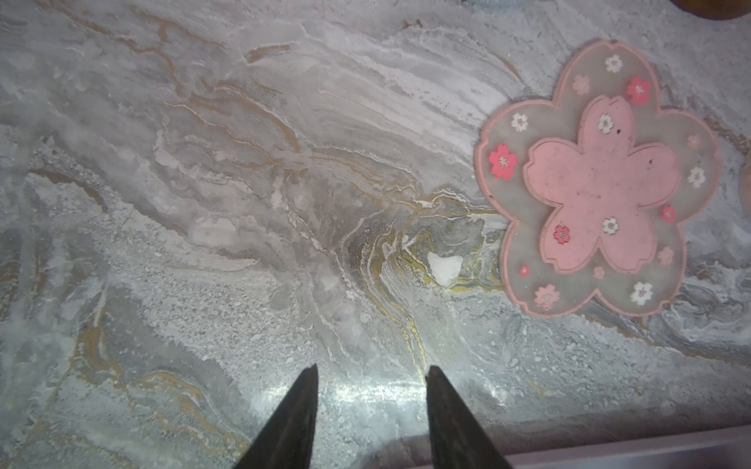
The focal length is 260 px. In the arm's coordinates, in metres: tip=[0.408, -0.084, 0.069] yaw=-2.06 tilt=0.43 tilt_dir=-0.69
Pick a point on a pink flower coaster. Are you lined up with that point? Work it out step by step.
Pink flower coaster: pixel (598, 168)
Going straight down, the gripper lands at: (360, 319)
Offset right in the picture ≈ 0.142 m
Offset up in the picture ≈ 0.082 m
Picture right, in the arm's axes = (cos(yaw), sin(yaw)) = (cos(-2.06), sin(-2.06)) = (-0.470, -0.883)
Picture up, in the arm's axes = (-sin(yaw), cos(yaw)) = (0.883, -0.470)
Move = offset right × picture right + offset up × picture up = 0.142 × (-0.470, -0.883) + 0.082 × (0.883, -0.470) = (0.006, -0.164) m
Goal = tip + move = (0.408, -0.084) + (0.006, -0.164) = (0.414, -0.248) m
Length of the move = √(0.006² + (-0.164)²) = 0.164 m
Lined up (within 0.02 m)? 0.164 ≥ 0.02, so no
